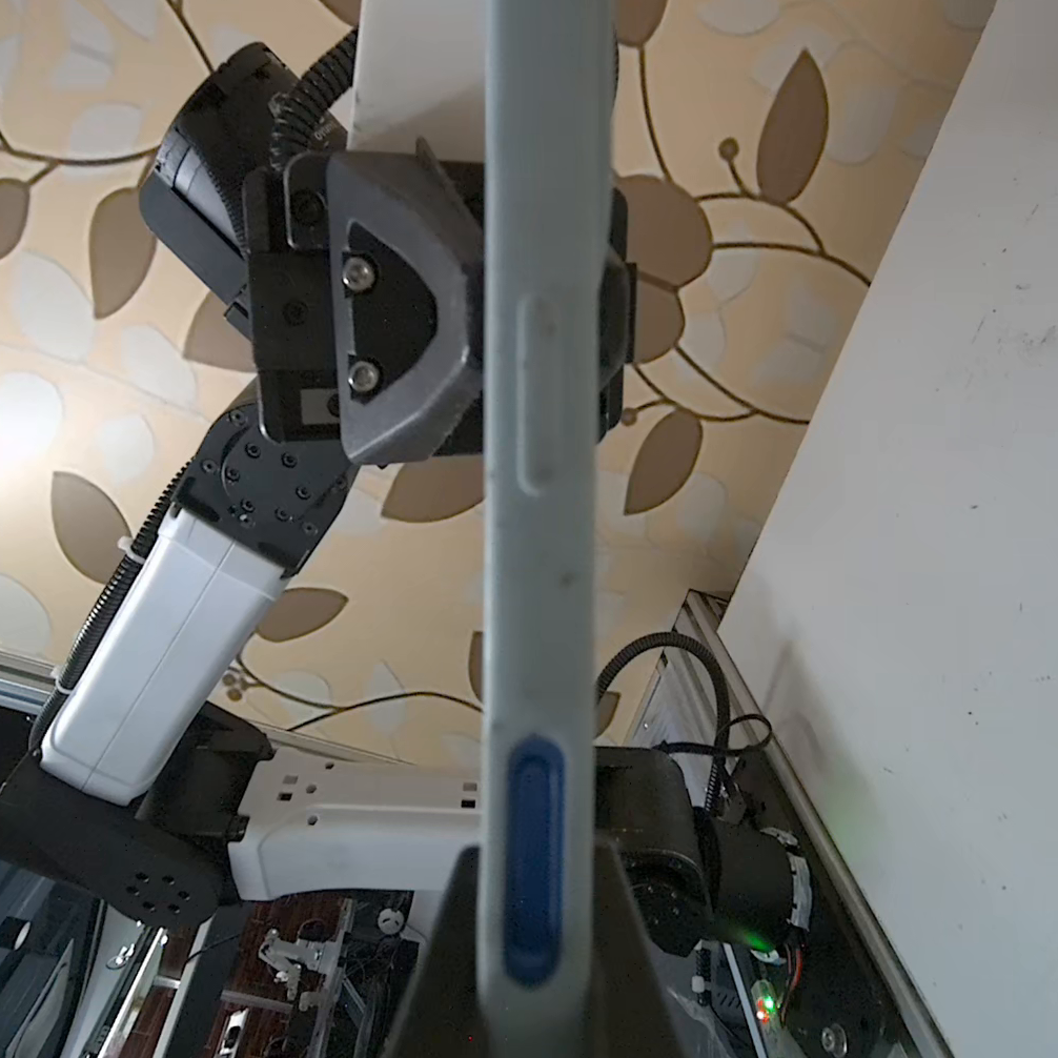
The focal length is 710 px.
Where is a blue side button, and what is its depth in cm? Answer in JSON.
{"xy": [532, 848], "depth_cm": 6.8}
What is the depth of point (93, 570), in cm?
67.8
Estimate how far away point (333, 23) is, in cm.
55.1
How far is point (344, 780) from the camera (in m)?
0.42
